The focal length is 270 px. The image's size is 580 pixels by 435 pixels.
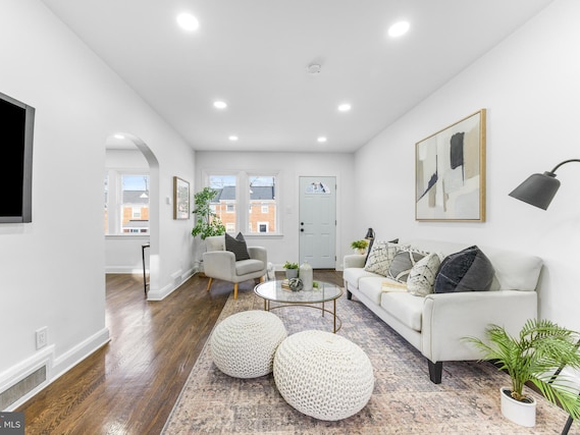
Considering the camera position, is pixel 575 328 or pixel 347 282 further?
pixel 347 282

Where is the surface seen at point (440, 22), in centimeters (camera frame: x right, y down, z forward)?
(107, -138, 197)

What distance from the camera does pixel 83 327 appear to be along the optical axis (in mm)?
2089

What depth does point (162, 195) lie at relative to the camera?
370 cm

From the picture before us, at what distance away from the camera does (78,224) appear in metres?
2.07

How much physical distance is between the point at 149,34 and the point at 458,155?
2877 mm

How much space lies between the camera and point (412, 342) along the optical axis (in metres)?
2.07

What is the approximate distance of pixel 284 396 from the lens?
1558 millimetres

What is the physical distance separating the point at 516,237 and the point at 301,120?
282 cm

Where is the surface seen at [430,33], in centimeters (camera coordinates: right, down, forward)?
(105, -138, 208)

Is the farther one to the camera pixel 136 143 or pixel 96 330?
pixel 136 143

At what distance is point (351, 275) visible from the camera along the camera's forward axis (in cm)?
342

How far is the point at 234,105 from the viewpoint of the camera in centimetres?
333

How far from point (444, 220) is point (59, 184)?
3.41 m

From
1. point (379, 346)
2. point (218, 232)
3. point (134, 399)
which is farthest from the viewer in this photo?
point (218, 232)

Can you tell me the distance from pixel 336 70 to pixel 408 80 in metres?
0.78

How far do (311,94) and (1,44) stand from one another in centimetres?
250

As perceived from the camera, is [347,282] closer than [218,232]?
Yes

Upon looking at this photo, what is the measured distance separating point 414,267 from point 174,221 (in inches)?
135

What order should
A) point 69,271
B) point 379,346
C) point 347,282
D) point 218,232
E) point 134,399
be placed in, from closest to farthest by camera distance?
point 134,399 < point 69,271 < point 379,346 < point 347,282 < point 218,232

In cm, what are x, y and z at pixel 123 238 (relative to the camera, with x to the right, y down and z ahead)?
(-332, 43, 529)

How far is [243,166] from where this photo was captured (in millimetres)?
5581

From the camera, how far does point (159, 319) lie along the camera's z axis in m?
2.89
